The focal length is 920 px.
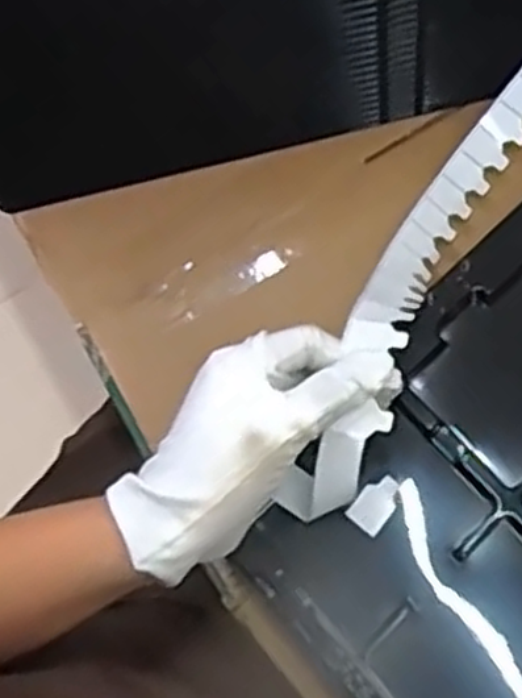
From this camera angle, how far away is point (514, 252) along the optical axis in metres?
0.497

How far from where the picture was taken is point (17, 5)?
43.0 cm

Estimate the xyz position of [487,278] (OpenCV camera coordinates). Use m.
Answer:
(0.124, -0.039, 0.494)

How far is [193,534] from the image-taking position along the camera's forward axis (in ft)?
1.357

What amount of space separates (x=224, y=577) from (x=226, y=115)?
268 mm

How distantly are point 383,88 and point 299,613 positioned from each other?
312mm

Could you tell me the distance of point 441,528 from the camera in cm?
47.0

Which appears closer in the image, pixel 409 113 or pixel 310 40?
pixel 310 40

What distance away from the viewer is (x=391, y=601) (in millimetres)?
464

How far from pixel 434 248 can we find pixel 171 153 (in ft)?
0.589

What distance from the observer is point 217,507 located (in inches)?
16.18

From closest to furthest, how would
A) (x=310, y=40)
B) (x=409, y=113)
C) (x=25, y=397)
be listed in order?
(x=310, y=40) → (x=409, y=113) → (x=25, y=397)

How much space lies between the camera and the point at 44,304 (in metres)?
1.403

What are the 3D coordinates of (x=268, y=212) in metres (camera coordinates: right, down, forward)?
(0.006, -0.091, 0.605)

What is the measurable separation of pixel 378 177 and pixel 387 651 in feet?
0.955

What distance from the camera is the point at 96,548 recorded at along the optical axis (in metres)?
0.429

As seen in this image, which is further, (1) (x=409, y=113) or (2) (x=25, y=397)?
(2) (x=25, y=397)

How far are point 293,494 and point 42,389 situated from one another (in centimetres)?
106.2

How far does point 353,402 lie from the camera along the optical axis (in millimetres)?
431

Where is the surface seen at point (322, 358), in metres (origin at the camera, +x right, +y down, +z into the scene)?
(0.030, 0.003, 0.438)

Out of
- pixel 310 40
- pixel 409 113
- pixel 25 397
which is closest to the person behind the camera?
pixel 310 40

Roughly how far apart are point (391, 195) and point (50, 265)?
0.222 m
